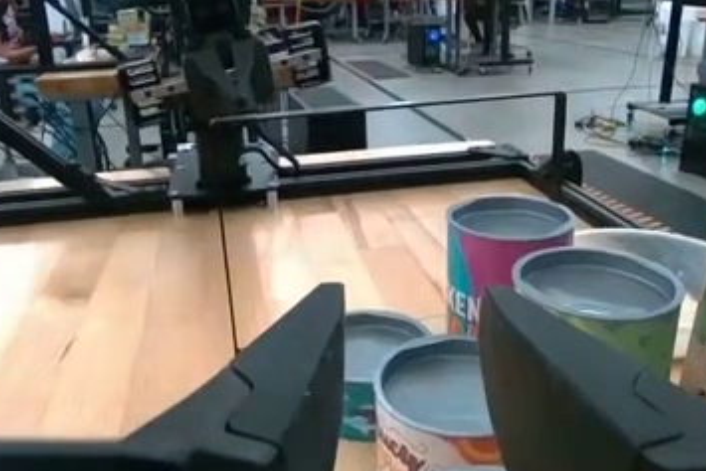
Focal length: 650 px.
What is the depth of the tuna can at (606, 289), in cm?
26.8
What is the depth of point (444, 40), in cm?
528.2
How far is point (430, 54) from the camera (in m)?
5.279
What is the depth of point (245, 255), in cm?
60.5
